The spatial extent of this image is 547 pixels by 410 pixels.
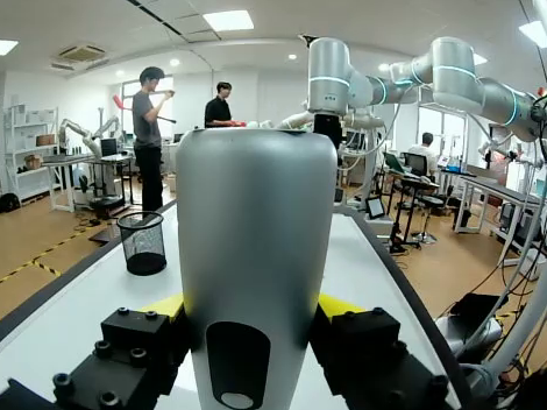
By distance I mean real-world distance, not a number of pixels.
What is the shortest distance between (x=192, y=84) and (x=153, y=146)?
3.651 m

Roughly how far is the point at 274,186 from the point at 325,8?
331.2 cm

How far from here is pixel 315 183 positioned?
0.246 feet

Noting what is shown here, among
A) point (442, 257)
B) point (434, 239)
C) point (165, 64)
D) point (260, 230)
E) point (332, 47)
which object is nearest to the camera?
point (260, 230)

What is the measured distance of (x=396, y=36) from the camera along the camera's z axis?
2662 mm

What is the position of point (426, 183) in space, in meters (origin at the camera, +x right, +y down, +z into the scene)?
(1.518, -0.210, 2.088)

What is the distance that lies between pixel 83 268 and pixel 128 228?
156 mm

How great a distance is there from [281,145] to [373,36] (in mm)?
4068

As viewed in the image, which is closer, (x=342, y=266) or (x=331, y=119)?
(x=342, y=266)

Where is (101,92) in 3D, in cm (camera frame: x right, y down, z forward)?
(-415.8, -280.7, 450.0)

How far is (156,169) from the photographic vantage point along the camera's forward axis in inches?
88.32

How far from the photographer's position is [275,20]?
106.71 inches

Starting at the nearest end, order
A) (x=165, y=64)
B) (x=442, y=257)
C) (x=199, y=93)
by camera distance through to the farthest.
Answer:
(x=442, y=257)
(x=165, y=64)
(x=199, y=93)

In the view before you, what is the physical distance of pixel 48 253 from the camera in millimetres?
1593

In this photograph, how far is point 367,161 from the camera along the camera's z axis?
2.347 metres

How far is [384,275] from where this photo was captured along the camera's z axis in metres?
0.440

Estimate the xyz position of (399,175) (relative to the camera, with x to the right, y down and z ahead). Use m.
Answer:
(1.276, -0.296, 2.237)

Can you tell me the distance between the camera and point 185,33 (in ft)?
9.644

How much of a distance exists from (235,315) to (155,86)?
2.601 m

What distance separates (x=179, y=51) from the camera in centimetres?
357.6

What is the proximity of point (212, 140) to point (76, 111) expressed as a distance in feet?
19.987

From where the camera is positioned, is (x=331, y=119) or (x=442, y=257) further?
(x=442, y=257)

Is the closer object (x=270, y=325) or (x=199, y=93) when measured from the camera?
(x=270, y=325)
